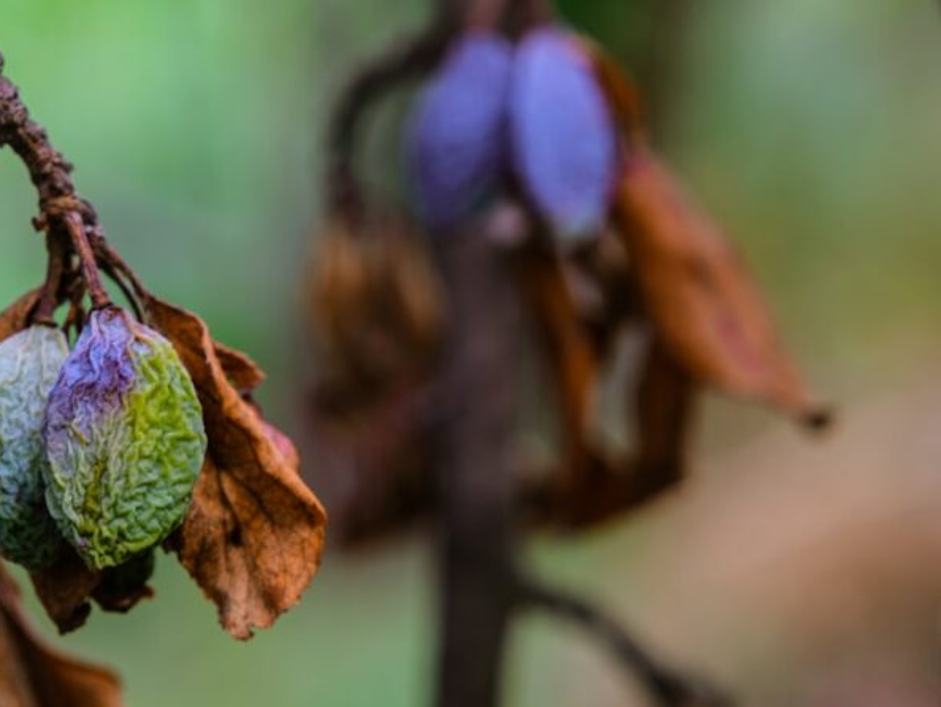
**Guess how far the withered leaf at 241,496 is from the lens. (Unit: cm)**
Maybe 33.6cm.

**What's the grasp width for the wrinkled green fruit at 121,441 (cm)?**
2.2cm or so.

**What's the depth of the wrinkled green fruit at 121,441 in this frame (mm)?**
Around 325mm.

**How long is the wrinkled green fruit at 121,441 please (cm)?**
That's around 3.4cm.

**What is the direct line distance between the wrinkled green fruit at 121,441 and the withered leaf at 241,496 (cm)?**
Around 2.1cm, point to point.

